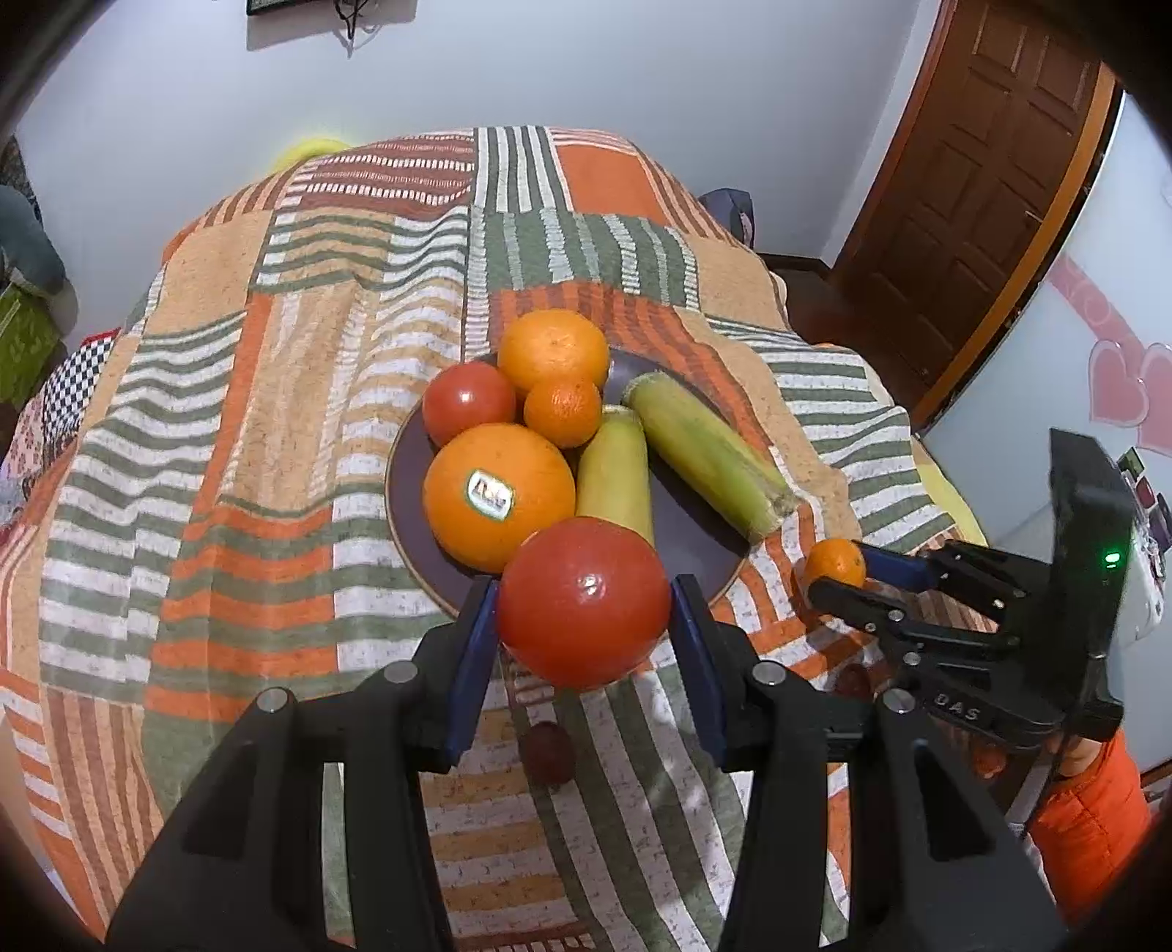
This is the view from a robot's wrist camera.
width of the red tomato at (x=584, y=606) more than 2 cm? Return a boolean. true
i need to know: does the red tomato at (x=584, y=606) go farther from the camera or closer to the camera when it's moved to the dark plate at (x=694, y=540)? farther
